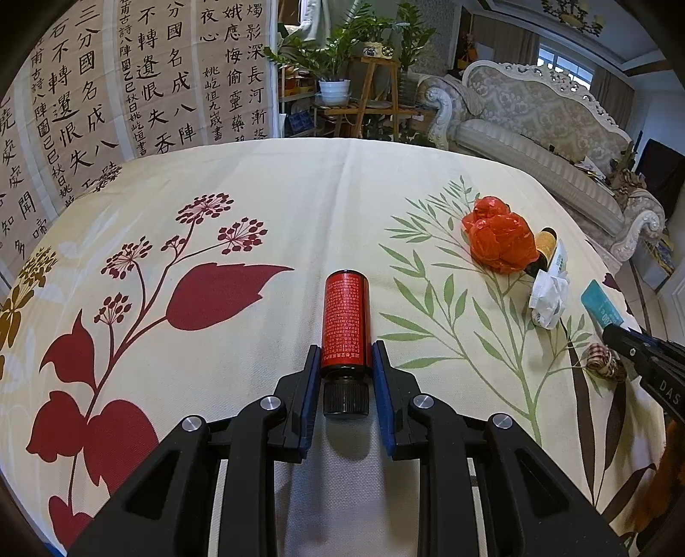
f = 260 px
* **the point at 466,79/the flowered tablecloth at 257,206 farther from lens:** the point at 466,79
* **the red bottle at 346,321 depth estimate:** 4.7 inches
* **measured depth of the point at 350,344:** 4.4 inches
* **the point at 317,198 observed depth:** 8.8 inches
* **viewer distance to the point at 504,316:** 6.0 inches
